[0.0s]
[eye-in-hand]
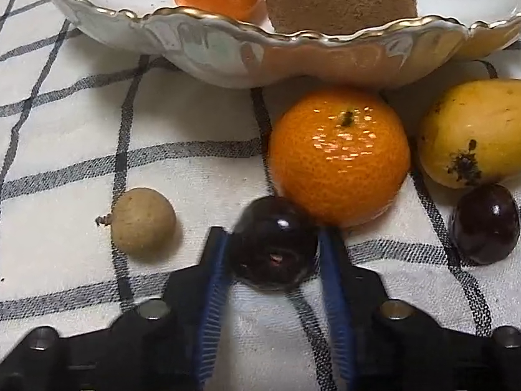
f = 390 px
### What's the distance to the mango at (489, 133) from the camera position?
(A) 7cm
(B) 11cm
(B)

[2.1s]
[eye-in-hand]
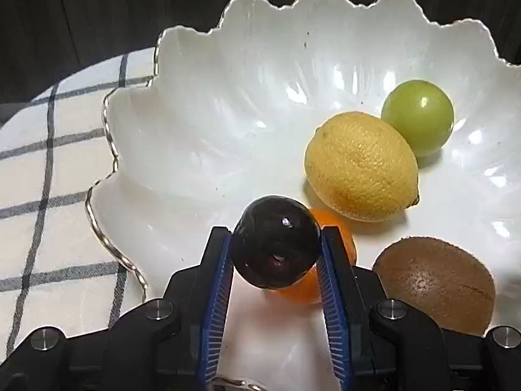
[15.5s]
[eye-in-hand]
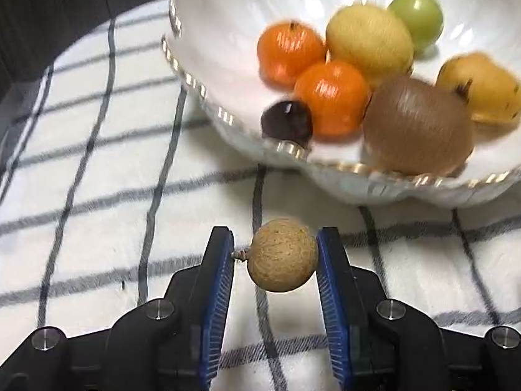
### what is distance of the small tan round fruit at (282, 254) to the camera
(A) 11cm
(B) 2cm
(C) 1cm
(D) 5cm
(A)

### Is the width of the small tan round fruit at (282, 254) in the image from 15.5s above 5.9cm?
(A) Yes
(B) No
(B)

